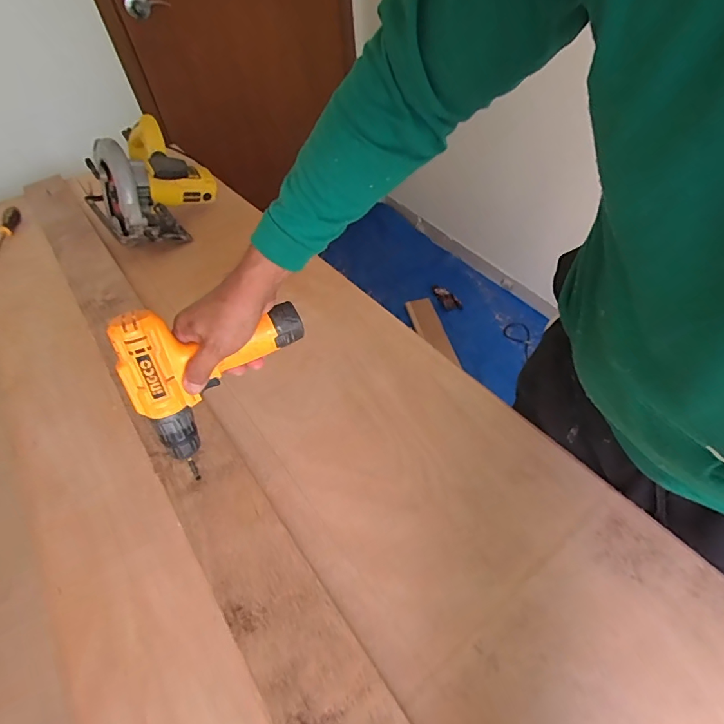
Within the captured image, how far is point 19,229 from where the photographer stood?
1051 millimetres

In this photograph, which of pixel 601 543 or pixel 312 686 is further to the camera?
pixel 601 543

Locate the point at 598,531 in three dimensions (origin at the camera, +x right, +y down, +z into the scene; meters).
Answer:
(0.273, 0.197, 0.504)

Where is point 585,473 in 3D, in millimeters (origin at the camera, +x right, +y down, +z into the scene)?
(283, 141, 550)

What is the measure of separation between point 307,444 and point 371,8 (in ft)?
6.193

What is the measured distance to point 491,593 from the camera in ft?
1.529

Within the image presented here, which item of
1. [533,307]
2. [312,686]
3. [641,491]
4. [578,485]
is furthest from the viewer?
[533,307]

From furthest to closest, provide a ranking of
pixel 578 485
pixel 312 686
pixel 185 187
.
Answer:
pixel 185 187
pixel 578 485
pixel 312 686

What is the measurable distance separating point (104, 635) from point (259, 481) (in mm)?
221

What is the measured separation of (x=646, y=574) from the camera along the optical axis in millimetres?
469

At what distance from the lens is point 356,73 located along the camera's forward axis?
14.66 inches

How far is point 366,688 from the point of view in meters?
0.404

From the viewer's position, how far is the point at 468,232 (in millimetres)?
1689

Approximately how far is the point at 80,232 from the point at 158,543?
817 mm

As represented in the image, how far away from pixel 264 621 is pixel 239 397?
32.4cm

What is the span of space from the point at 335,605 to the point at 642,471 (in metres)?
0.356

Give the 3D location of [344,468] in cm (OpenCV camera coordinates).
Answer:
(-2.3, 14.2, 57.9)

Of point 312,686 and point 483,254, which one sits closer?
point 312,686

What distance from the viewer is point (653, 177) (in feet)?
0.716

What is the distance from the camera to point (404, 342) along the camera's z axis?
2.386 feet

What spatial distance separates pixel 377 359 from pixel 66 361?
52.3 cm

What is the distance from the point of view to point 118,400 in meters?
0.683

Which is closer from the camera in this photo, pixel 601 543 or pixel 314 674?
pixel 314 674
